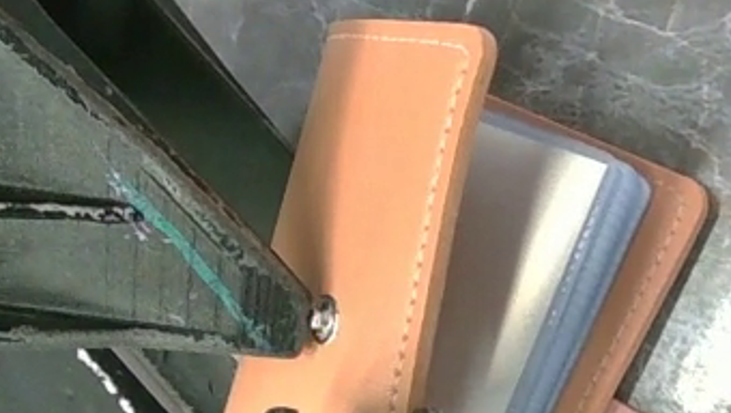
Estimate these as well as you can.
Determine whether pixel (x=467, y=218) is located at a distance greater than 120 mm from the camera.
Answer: Yes.
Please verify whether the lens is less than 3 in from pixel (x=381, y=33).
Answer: No.
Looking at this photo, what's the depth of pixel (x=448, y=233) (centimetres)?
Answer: About 14.2 cm.
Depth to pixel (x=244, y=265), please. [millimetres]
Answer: About 154 mm.
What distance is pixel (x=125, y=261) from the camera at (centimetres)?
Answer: About 15.5 cm.
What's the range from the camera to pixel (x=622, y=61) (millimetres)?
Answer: About 176 mm.
